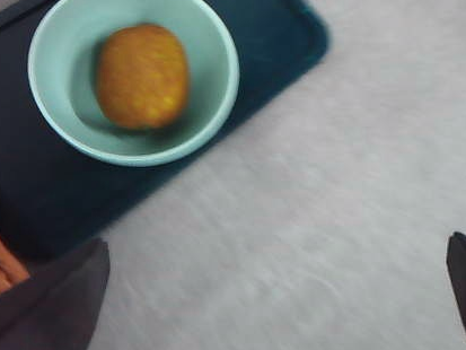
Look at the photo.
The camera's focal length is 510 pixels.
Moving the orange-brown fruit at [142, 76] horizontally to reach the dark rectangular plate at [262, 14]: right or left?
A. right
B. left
A.
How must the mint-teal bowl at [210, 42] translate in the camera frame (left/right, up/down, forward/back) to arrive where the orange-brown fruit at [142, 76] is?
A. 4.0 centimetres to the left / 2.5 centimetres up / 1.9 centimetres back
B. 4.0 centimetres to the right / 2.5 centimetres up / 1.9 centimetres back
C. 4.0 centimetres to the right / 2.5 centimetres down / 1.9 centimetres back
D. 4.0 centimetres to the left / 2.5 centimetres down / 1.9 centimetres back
D.
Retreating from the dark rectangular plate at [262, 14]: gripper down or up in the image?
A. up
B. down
B.
